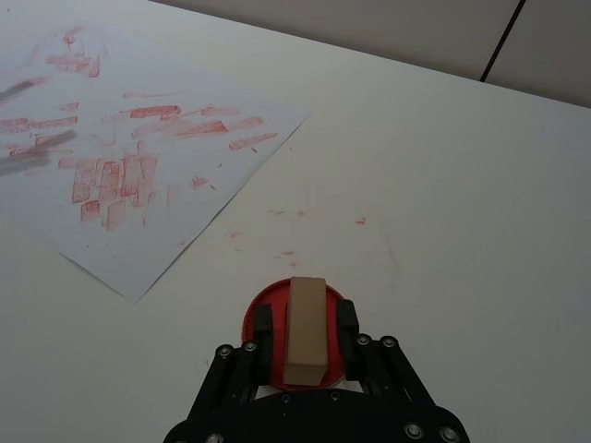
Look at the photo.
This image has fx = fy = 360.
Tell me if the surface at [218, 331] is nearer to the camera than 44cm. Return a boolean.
true

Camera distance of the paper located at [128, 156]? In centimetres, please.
29.6cm

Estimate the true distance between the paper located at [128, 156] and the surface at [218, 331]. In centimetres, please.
16.8cm

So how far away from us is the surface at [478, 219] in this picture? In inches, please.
11.1in

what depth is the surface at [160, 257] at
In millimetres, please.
249mm

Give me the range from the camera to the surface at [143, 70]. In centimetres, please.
35.5cm

